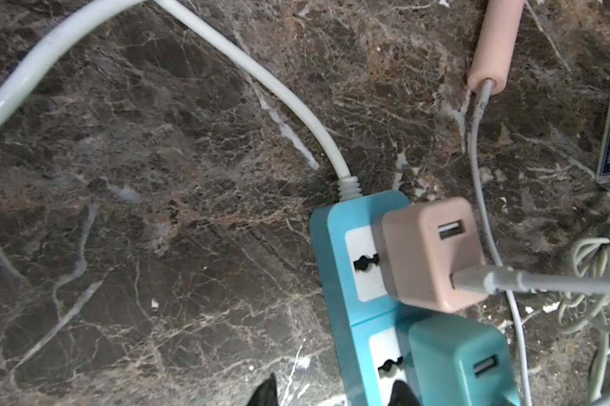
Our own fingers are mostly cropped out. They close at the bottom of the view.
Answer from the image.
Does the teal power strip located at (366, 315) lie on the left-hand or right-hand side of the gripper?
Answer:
right
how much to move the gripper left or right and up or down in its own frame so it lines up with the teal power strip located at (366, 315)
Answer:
0.020 m right / 0.032 m down
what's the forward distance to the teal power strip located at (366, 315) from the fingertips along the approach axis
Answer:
0.062 m
